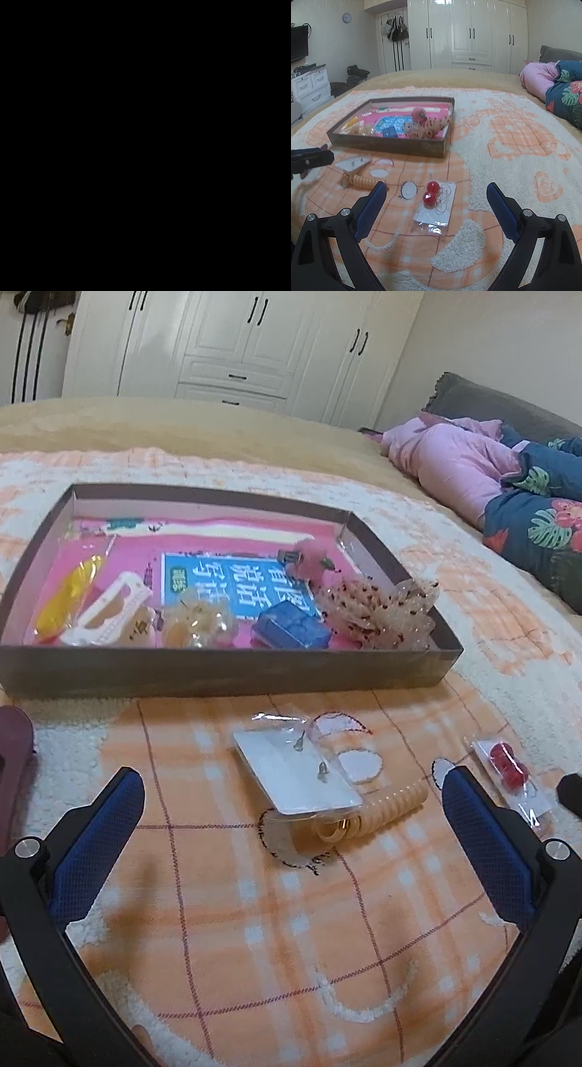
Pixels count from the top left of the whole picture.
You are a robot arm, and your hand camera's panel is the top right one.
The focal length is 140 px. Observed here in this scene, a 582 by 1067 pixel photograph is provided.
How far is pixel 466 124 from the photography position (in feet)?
1.076

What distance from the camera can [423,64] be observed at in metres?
2.362

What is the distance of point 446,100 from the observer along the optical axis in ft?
1.311

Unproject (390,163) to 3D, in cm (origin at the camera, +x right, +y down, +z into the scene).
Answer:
(-8.2, 3.2, 23.5)

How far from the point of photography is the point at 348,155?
253mm

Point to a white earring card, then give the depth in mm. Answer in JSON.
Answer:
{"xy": [352, 163], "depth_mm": 194}

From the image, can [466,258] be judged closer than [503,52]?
Yes

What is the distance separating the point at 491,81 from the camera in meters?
0.876

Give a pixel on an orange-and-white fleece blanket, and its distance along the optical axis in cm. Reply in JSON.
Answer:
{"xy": [516, 156], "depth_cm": 22.8}

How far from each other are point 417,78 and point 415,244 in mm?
1024

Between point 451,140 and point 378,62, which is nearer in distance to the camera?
point 451,140

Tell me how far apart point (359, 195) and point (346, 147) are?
6.20 inches

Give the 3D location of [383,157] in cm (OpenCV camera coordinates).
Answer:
(-10.2, 2.2, 25.1)

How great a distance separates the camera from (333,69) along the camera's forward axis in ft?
4.878

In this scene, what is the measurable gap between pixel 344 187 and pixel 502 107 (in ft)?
1.574

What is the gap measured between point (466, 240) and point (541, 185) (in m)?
0.148

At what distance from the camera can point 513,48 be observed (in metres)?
1.862

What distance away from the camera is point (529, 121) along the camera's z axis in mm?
345

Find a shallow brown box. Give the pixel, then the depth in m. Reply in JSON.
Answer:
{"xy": [393, 146], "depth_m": 0.246}

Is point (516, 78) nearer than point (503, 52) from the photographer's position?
Yes

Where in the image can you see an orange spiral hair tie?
(364, 181)
